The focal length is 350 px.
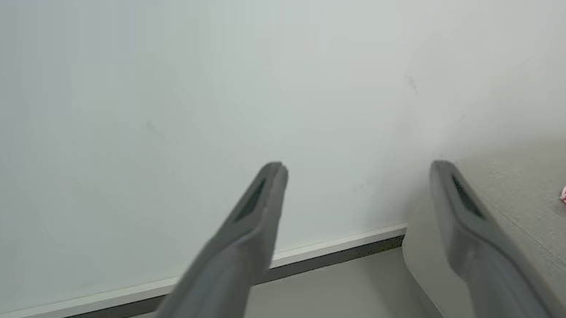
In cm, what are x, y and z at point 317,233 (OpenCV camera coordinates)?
(7.4, 16.1, 76.3)

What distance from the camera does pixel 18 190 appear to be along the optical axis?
53.9 centimetres

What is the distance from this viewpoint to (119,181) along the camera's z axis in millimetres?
573

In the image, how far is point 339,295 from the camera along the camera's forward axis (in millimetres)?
755

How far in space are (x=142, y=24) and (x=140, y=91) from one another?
0.089 m

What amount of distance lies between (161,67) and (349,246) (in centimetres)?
53.9

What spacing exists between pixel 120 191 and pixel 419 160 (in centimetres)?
56.4

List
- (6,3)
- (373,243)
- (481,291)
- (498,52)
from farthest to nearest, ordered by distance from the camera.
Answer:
(373,243) → (498,52) → (6,3) → (481,291)

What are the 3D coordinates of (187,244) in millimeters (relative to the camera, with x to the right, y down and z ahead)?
(-166, 152, 672)

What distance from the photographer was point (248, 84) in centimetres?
55.1

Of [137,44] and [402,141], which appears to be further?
[402,141]

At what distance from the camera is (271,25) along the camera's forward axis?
20.22 inches

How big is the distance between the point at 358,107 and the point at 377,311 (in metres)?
0.423

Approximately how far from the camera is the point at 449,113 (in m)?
0.701

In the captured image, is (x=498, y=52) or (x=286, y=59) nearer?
(x=286, y=59)

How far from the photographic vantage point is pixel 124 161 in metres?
0.560

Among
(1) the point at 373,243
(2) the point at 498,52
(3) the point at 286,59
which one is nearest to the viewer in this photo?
(3) the point at 286,59

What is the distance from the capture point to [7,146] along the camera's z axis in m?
0.505

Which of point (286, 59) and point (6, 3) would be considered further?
point (286, 59)

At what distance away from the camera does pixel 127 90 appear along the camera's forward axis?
20.04 inches

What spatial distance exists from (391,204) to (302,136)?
30.2cm

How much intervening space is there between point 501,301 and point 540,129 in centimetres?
100.0

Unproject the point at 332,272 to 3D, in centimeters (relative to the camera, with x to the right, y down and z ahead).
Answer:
(11.2, 25.8, 80.5)
